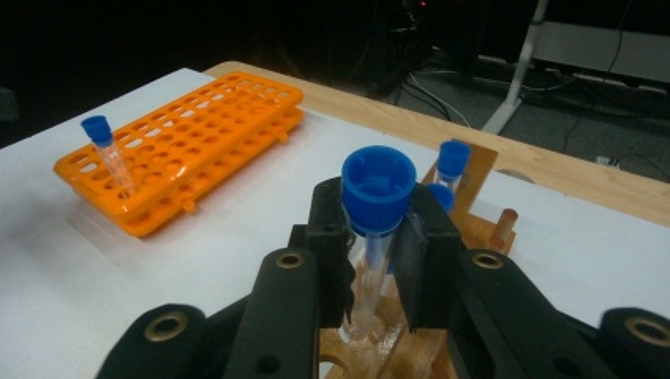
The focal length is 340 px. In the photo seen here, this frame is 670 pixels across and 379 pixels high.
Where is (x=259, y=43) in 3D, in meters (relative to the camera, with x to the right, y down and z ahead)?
(-0.339, -0.664, 1.561)

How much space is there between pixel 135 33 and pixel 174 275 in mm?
1135

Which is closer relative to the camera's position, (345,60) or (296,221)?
(296,221)

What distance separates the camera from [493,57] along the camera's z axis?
77.37 inches

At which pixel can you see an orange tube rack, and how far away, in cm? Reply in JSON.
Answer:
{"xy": [182, 149], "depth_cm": 33.4}

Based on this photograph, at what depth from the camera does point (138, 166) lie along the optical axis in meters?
0.32

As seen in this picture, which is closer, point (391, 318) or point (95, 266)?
point (391, 318)

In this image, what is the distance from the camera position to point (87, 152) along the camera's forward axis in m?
0.34

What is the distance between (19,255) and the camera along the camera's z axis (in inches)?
12.14

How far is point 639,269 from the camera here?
0.27 metres

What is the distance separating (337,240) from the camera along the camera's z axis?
0.07 m

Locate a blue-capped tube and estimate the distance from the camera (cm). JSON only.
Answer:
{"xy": [376, 213], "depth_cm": 7.8}

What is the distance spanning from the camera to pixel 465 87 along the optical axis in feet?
5.93

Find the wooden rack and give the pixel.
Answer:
(465, 237)

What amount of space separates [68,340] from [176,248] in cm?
9.6

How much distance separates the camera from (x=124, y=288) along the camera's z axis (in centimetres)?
27.7

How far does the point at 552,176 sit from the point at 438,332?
25.7 cm

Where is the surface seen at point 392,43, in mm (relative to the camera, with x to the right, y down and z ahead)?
(279, -697, 1639)

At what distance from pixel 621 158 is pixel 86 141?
169.2 centimetres

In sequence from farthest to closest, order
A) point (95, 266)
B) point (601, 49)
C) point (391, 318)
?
point (601, 49)
point (95, 266)
point (391, 318)
